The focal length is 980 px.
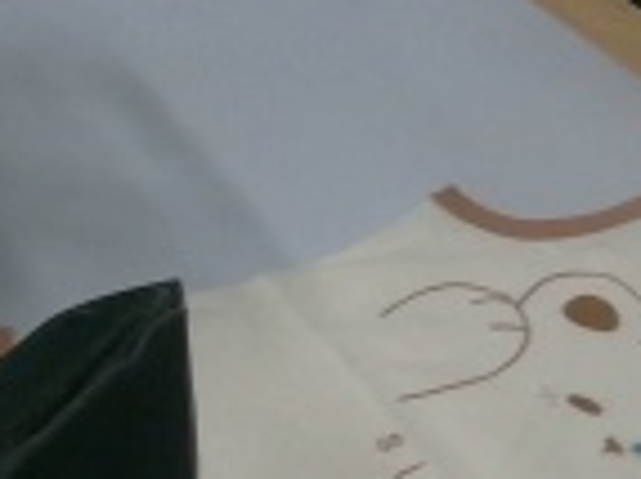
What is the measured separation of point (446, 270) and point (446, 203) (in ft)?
0.153

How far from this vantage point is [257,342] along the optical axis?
0.370m

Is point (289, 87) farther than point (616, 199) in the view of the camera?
Yes

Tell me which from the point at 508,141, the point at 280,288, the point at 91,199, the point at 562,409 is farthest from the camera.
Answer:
the point at 508,141

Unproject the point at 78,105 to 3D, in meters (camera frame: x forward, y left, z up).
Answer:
(0.495, 0.111, 0.063)

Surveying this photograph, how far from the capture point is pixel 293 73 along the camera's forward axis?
1.726 ft

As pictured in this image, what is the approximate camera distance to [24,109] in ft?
1.611

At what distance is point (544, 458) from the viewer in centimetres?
32.6

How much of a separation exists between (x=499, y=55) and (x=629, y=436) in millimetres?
279

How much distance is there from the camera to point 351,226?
42.9 centimetres

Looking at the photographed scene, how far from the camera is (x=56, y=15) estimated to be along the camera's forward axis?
0.565 meters

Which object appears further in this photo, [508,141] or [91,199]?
[508,141]

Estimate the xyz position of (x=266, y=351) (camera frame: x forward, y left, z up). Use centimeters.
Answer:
(36.7, 1.8, -4.1)

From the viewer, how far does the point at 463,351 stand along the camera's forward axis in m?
0.368

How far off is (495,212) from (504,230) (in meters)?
0.012

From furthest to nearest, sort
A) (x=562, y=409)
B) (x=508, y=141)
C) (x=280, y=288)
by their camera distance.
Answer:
(x=508, y=141)
(x=280, y=288)
(x=562, y=409)

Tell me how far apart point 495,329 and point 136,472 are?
0.305 metres

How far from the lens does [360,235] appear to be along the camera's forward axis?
42.3 cm

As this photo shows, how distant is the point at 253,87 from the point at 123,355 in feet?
1.441

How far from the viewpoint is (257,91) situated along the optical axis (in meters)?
0.511

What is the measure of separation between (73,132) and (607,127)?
26.1 centimetres

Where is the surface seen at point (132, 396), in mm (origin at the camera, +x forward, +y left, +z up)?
(83, 15, -13)

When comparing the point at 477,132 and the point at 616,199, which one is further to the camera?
the point at 477,132
